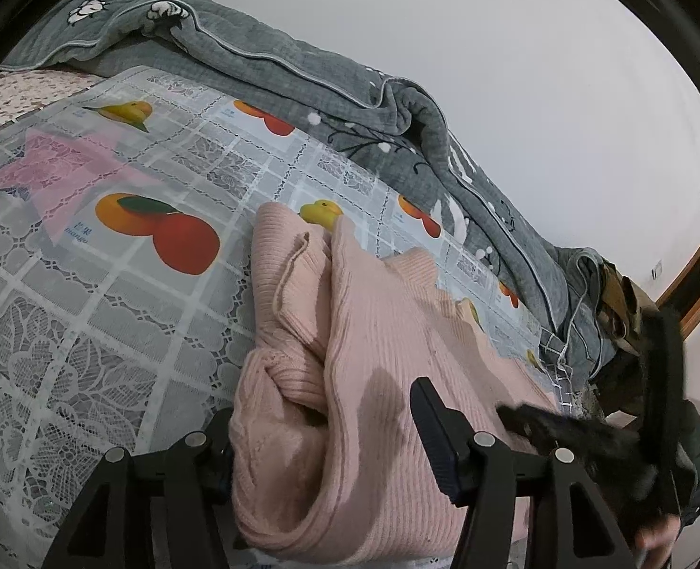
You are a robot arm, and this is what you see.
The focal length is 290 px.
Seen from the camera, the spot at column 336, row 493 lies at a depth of 0.071 m.
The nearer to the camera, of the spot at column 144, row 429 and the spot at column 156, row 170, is the spot at column 144, row 429.
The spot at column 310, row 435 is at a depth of 0.092 m.
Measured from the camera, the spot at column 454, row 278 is 0.405 m away.
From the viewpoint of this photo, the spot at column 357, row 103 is 0.379 m away.
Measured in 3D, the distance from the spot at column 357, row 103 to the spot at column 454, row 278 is 0.297 m.
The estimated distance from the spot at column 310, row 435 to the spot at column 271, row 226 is 0.119 m.
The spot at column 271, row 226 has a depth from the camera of 0.166 m.
